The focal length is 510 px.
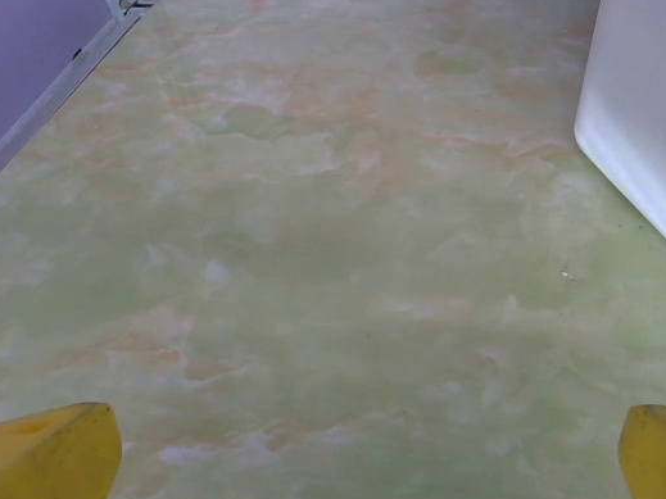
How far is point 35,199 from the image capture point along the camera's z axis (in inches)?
9.66

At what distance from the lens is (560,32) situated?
0.982 feet

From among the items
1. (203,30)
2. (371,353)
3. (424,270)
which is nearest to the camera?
(371,353)

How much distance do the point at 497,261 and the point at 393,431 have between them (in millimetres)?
79

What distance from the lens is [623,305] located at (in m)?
0.177

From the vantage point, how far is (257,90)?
0.286 metres

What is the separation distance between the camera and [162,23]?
0.349 m

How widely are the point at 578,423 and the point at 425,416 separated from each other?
4.8 centimetres

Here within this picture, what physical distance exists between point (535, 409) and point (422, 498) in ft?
0.150

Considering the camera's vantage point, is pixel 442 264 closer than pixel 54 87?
Yes

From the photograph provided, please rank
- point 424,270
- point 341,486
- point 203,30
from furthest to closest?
point 203,30 → point 424,270 → point 341,486

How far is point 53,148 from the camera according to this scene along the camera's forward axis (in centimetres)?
27.0

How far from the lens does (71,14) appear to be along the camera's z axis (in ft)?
1.299

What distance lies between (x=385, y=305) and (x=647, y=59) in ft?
0.413

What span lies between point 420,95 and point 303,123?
0.066 metres

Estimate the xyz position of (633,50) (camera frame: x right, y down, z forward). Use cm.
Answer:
(10.6, -7.0, 17.0)

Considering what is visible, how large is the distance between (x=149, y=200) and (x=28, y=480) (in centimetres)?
17.7

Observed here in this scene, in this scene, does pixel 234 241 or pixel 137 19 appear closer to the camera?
pixel 234 241

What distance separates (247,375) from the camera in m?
0.176

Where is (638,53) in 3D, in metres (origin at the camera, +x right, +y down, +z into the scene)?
(0.107, -0.069, 0.168)

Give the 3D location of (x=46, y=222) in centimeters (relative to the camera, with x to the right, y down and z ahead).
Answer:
(-12.9, -1.2, 23.4)

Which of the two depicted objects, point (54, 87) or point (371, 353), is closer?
point (371, 353)

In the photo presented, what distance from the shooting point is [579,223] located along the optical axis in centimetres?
20.3
